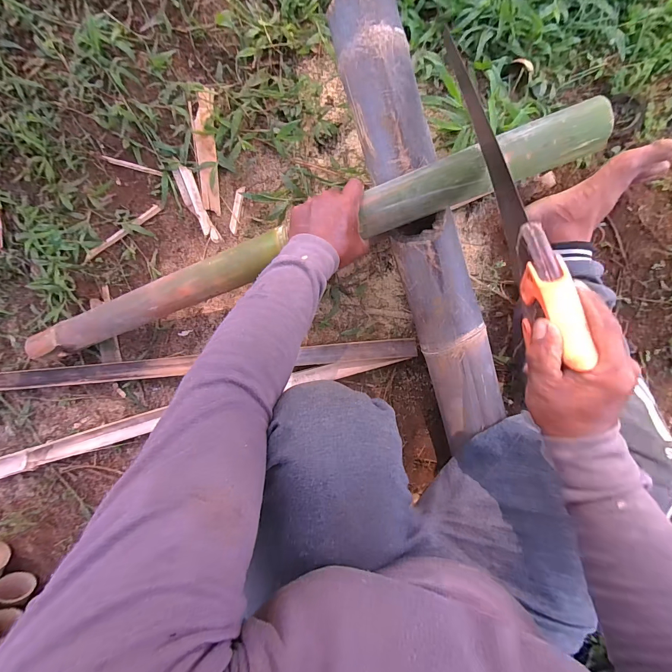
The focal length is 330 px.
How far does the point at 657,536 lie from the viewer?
0.266 metres

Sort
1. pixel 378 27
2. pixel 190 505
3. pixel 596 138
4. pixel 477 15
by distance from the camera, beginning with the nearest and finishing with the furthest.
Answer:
pixel 190 505, pixel 596 138, pixel 378 27, pixel 477 15

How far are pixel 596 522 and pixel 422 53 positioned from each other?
0.708m

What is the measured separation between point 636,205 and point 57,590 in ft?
2.797

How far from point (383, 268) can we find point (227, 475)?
47.7cm

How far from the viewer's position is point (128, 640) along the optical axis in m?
0.144

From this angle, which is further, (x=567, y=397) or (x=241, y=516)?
(x=567, y=397)

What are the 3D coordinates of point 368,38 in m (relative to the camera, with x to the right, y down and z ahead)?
(0.042, -0.390, 0.436)

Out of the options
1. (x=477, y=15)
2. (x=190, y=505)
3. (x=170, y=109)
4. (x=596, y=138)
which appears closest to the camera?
(x=190, y=505)

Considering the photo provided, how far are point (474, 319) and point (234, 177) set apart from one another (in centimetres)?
50.5

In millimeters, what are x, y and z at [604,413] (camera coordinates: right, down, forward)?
(218, 63, 270)

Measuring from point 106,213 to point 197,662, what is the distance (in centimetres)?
72.2

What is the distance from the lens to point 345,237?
0.430 meters

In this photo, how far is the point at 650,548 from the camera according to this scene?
0.260 metres

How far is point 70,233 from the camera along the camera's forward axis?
2.043 feet

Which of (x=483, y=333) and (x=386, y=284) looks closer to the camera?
(x=483, y=333)

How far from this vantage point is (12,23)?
24.27 inches

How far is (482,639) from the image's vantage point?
22.5cm

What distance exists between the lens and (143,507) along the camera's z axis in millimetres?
192

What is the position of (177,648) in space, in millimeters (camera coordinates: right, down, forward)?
(-72, 141, 151)

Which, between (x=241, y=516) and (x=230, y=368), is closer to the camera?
(x=241, y=516)

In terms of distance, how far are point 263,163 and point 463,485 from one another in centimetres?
64.5

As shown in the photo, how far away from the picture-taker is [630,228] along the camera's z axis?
58.2 centimetres
